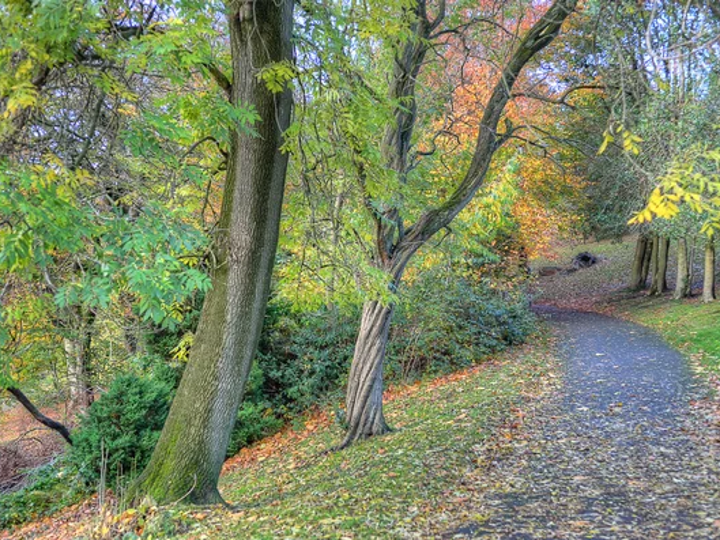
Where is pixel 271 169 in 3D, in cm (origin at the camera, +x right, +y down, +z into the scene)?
(-88, -100, 516)

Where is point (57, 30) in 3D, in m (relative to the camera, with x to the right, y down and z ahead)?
(-2.12, -1.69, 3.68)

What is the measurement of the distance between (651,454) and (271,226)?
4.78 metres

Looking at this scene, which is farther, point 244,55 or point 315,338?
point 315,338

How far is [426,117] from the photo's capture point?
32.6ft

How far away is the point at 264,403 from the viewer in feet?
39.4

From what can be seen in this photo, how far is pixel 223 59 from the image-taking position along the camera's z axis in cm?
600

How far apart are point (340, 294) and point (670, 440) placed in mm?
4302

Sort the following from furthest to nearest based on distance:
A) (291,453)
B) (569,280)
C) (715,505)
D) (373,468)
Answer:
(569,280)
(291,453)
(373,468)
(715,505)

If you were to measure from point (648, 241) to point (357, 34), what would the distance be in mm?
20620

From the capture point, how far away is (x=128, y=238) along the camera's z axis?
12.3 ft

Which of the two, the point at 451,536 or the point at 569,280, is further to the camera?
the point at 569,280

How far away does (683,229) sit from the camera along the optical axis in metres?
12.7

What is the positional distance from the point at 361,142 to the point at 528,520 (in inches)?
163

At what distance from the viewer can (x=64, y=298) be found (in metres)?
3.66

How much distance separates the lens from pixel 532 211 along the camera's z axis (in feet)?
53.7

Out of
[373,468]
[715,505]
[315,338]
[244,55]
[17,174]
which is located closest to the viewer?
[17,174]

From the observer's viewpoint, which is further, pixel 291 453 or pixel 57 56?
pixel 291 453

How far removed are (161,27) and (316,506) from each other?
4903 mm

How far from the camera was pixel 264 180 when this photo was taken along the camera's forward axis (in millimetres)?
5132

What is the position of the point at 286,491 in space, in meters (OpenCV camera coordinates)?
(-0.87, 2.64, 6.20)

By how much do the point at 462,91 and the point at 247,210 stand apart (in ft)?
32.4

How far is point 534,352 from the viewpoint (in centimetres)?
1309
